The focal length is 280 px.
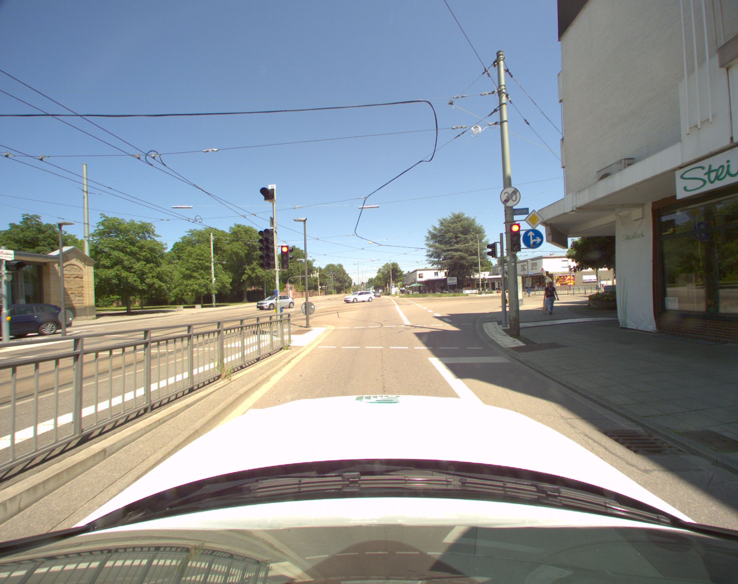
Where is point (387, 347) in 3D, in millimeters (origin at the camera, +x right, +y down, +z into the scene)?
(354, 1534, 7537)

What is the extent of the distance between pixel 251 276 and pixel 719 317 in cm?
5350

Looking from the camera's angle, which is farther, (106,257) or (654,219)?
(106,257)

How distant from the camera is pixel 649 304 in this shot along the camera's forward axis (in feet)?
23.3

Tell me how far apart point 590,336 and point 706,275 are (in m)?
3.13

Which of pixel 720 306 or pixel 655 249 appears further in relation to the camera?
pixel 655 249

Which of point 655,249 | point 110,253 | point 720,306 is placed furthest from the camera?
point 110,253

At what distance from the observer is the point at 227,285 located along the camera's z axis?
39.8 m

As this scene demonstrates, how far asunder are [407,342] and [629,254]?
21.4ft

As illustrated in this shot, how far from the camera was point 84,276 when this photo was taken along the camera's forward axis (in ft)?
68.9

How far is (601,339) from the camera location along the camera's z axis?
22.2 feet

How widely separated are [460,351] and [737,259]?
301 inches

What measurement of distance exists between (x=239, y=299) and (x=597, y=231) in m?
59.3

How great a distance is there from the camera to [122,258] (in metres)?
24.5

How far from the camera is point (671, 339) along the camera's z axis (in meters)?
6.13

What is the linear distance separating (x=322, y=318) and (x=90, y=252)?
80.8 feet

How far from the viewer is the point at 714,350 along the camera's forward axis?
519 centimetres

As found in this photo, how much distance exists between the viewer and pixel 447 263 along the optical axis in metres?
59.9

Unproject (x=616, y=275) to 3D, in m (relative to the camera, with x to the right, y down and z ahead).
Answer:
(6.98, -0.44, 7.96)

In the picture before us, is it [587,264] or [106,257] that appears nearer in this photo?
[587,264]

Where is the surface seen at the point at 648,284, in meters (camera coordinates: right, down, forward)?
(7.04, -0.15, 7.09)

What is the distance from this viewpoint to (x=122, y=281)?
24334 mm

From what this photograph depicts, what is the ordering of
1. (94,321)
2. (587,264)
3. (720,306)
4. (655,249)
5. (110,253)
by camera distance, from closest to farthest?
(720,306) < (655,249) < (587,264) < (94,321) < (110,253)
